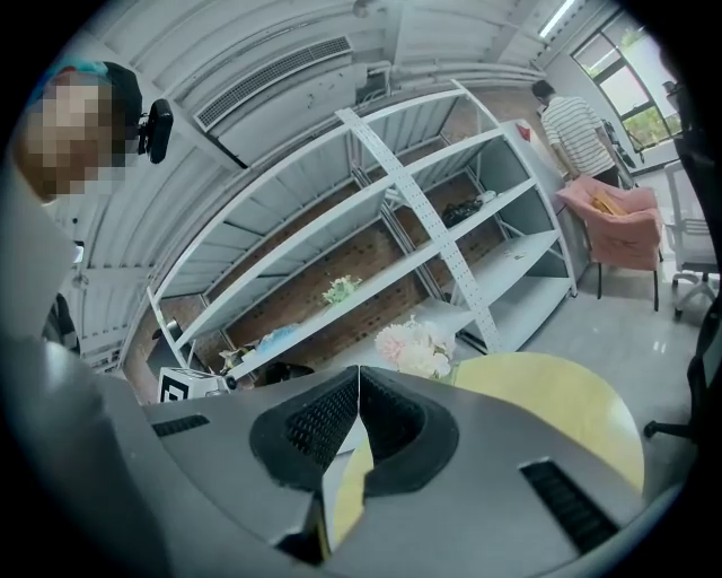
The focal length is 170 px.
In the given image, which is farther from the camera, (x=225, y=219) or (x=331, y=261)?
(x=331, y=261)

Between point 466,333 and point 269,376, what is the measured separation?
1616 mm

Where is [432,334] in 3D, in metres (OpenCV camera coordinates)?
(0.097, 0.068, 0.219)

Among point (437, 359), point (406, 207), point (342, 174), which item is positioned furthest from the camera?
point (406, 207)

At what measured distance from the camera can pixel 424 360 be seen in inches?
7.49

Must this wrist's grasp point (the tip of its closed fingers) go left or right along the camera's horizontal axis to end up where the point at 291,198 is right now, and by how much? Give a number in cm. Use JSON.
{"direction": "left", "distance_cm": 52.0}

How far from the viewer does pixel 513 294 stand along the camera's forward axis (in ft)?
4.170

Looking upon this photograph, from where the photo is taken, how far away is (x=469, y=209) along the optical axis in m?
0.941

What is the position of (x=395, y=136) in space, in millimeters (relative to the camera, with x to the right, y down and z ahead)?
(266, -1171, 1072)

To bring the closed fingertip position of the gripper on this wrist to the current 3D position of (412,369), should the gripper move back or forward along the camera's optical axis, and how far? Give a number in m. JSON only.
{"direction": "forward", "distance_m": 0.080}

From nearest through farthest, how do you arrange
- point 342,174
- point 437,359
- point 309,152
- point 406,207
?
point 437,359
point 309,152
point 342,174
point 406,207

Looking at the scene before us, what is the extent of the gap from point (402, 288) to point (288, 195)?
118.6 cm

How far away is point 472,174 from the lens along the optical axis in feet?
4.309

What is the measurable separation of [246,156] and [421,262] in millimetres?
1706

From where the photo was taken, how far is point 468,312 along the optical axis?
847 millimetres

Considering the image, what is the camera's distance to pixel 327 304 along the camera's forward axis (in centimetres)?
149.3

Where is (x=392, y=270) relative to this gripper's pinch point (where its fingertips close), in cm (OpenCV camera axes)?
(15.8, -12.6, 72.5)

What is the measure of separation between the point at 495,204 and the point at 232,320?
230.8 centimetres

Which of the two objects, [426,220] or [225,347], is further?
[225,347]

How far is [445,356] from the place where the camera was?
0.207 m

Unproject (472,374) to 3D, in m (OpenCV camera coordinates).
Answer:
(0.301, 0.243, 0.385)

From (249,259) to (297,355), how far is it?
102.9cm

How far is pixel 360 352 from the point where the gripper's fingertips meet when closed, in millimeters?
1219

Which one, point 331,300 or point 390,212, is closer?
point 331,300

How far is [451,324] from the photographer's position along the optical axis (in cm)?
85.8

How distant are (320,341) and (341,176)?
1.469m

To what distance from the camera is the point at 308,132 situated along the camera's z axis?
122.9cm
